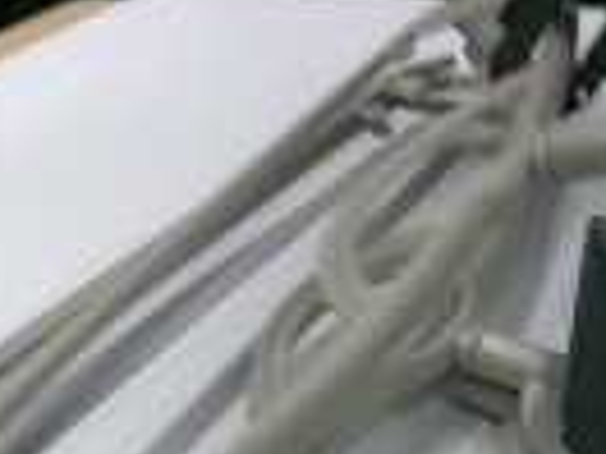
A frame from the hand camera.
At what distance from the camera does point (277, 20) appear (inches)?

Around 23.0 inches.

Tell me which of point (456, 428) and point (6, 94) sits nearer to the lens.

Point (456, 428).

What is the range offset of point (465, 116) behind point (29, 355) (inches)?

Around 2.8 inches.

I need to know if point (539, 84) is closer than 6.4 inches to the camera. Return a boolean.

False

the depth at point (351, 291) (inches)?

Around 11.5 inches.

Tell me the distance between point (29, 355) and point (539, 84). I need it in inches.

Around 6.7 inches.

Say how far point (351, 291) is from point (465, 116). I need it in inches.

Around 4.1 inches.

